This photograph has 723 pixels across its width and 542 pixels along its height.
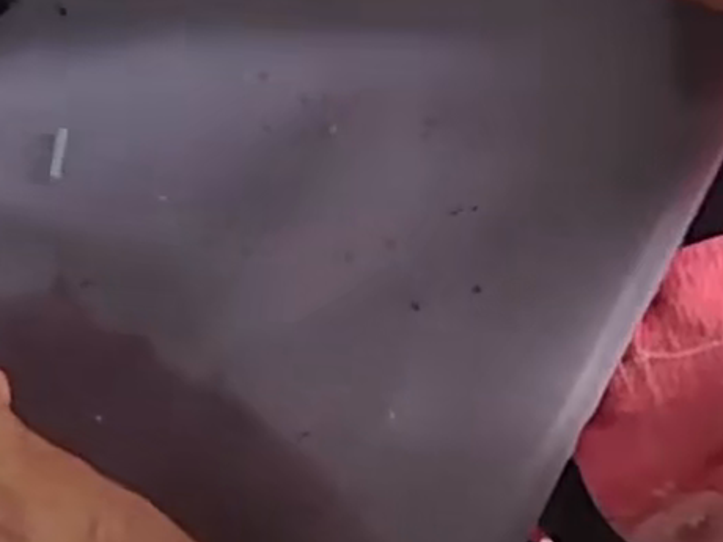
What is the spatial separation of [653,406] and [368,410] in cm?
16.7

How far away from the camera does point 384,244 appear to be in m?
0.299

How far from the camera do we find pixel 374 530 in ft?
0.898

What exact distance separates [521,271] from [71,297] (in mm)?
117

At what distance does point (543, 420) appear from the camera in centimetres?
29.6

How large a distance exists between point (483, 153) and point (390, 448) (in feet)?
0.276

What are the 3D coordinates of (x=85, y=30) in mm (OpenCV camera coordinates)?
(-78, -68, 313)

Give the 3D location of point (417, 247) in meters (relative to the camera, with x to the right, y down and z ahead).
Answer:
(0.014, -0.006, 0.301)

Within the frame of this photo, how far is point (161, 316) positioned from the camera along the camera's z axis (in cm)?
28.3

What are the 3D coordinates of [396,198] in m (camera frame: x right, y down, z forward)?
(0.009, -0.019, 0.307)

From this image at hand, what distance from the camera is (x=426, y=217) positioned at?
30.5 centimetres

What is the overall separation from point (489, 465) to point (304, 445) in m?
0.047

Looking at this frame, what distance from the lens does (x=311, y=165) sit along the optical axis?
30.6cm

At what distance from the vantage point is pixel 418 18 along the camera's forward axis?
0.323m

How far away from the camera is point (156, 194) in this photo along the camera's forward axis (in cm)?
29.7

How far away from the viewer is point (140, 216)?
0.957ft

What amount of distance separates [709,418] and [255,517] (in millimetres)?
205

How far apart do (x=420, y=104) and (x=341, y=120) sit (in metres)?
0.022
